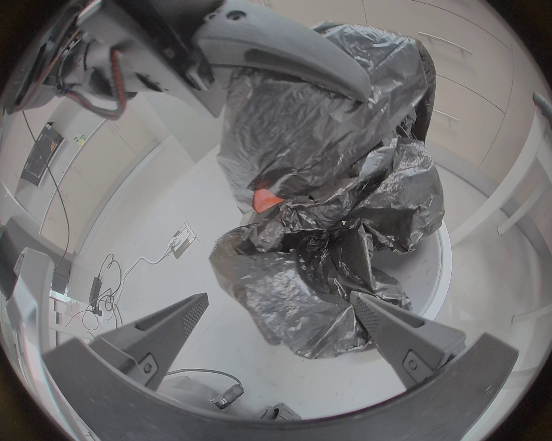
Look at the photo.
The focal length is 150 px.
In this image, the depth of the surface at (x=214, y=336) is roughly 0.32 m.
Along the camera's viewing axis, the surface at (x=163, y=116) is 0.55 m out.
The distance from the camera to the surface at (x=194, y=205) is 0.61 m.
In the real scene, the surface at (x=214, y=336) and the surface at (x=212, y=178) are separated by 0.65 m, point to point.
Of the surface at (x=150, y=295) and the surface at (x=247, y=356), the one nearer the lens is the surface at (x=247, y=356).
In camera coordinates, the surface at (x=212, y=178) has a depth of 0.68 m.
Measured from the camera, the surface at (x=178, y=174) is 0.83 m away.
